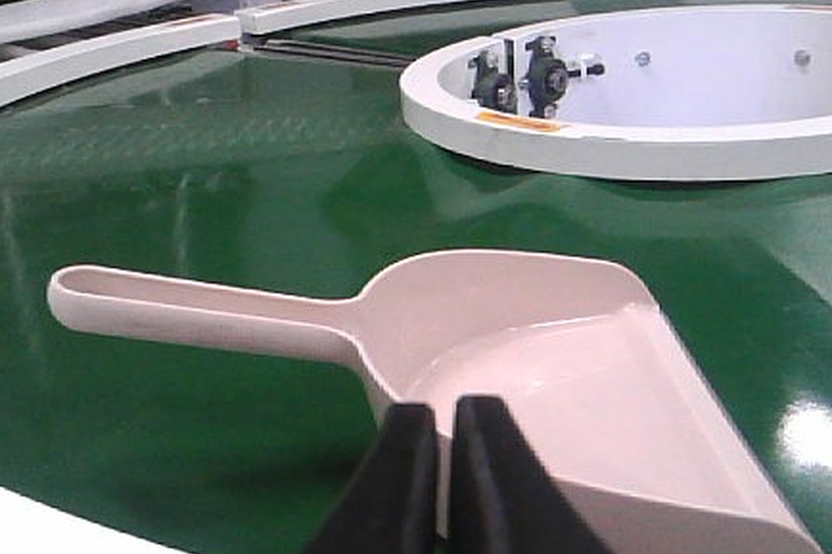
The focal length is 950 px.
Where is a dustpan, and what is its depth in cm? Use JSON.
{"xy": [526, 384], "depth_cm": 45.3}
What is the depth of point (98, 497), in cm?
40.5
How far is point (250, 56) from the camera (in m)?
1.352
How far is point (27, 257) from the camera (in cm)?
67.0
